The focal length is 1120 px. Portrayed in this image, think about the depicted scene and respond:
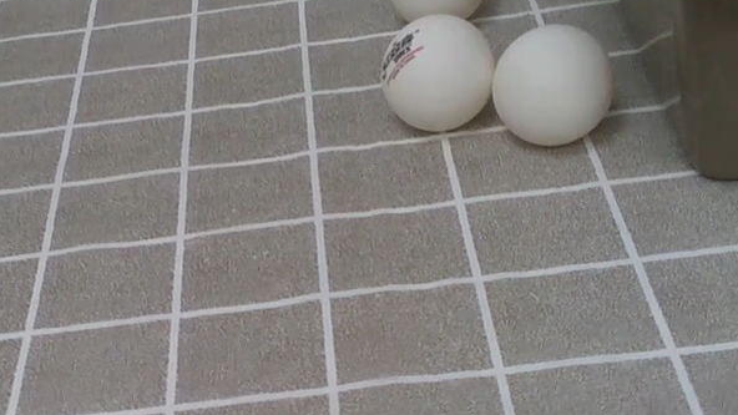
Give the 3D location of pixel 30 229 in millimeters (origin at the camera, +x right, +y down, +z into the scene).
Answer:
(-119, 8, 390)

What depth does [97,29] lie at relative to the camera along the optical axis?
0.501m

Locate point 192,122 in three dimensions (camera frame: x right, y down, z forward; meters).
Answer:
(-0.068, -0.033, 0.435)

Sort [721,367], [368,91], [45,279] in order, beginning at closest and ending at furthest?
1. [721,367]
2. [45,279]
3. [368,91]

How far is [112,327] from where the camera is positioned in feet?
1.139

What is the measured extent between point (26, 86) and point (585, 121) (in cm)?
22.9

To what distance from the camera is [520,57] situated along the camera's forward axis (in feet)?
1.283

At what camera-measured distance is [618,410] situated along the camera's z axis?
1.005 ft

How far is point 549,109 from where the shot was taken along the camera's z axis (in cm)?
38.7

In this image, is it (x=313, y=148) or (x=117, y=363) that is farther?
(x=313, y=148)

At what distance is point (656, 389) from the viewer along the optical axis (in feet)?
1.023

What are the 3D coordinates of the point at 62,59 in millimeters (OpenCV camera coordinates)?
(-131, -64, 482)

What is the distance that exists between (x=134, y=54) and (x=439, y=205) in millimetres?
170

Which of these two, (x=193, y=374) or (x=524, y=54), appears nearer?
(x=193, y=374)

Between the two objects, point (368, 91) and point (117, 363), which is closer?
point (117, 363)

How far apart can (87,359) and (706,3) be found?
202 mm

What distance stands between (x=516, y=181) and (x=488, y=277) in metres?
0.050

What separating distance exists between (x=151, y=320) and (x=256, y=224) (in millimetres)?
54

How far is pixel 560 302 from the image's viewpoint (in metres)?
0.341

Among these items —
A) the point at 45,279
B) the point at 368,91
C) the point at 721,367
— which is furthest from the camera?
the point at 368,91

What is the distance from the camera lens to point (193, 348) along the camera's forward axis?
337 millimetres

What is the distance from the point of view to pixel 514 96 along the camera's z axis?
0.391m

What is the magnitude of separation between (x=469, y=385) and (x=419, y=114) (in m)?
0.125
